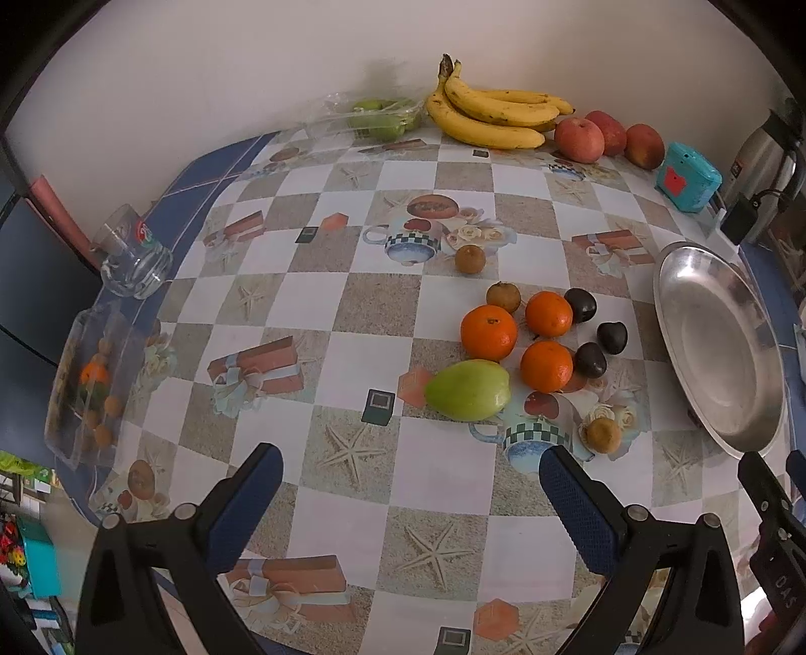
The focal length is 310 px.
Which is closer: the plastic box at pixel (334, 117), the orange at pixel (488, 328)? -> the orange
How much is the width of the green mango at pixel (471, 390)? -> 38 mm
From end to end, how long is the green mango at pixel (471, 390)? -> 54 mm
